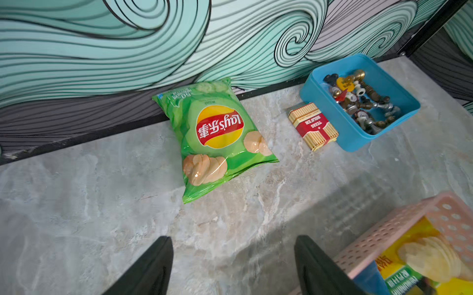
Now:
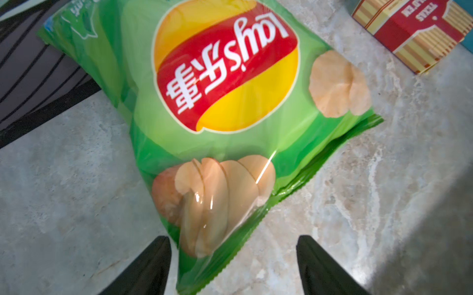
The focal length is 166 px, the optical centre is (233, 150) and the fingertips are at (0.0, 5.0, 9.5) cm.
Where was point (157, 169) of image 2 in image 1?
[188, 154]
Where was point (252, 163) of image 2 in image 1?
[219, 159]
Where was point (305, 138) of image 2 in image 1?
[239, 156]
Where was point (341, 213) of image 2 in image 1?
[260, 202]
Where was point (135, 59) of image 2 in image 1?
[191, 118]
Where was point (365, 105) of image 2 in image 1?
[267, 152]
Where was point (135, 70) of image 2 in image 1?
[190, 121]
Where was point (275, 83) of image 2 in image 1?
[232, 136]
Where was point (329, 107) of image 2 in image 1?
[250, 148]
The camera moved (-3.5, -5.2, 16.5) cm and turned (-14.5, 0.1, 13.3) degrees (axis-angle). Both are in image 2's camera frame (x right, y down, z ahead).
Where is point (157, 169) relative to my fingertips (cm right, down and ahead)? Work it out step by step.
Match in image 1: (188, 154)
Lens distortion: small
Corrected for the turn = (188, 154) rotated by (14.5, -0.1, -13.3) degrees = (184, 122)
Parallax in y = 122 - 169 = -47 px
Pixels from centre = 122 - 150 = -28 px
Depth = (focal length * move down - pixels from centre * move ahead) / parallax = (166 * (-5.2) - (-28) * 16.5) / (-47) = (-863.2 - (-462)) / (-47) = -401.2 / (-47) = 8.5 cm
Right of the camera = (x - centre x) * depth / focal length = (157 - 233) * 8.5 / 166 = -3.9 cm
Down from the camera = (y - centre y) * depth / focal length = (169 - 150) * 8.5 / 166 = 1.0 cm
Offset = (right, down, depth) - fingertips = (-3.9, 1.0, 8.5) - (0.0, 5.0, 9.5) = (-3.9, -4.0, -1.0) cm
Would closing now pinch that exact spot? no
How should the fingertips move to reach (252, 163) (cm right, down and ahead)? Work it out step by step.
Match in image 1: (219, 159)
Lens distortion: small
Corrected for the turn = (219, 159) rotated by (14.5, -0.1, -13.3) degrees = (216, 120)
Parallax in y = 120 - 163 = -43 px
Pixels from centre = 120 - 150 = -30 px
Depth = (focal length * move down - pixels from centre * move ahead) / parallax = (166 * (-5.2) - (-30) * 16.5) / (-43) = (-863.2 - (-495)) / (-43) = -368.2 / (-43) = 8.6 cm
Right of the camera = (x - centre x) * depth / focal length = (252 - 233) * 8.6 / 166 = 1.0 cm
Down from the camera = (y - centre y) * depth / focal length = (163 - 150) * 8.6 / 166 = 0.7 cm
Offset = (right, down, depth) - fingertips = (1.0, 0.7, 8.6) - (0.0, 5.0, 9.5) = (1.0, -4.3, -0.9) cm
Would closing now pinch that exact spot? no
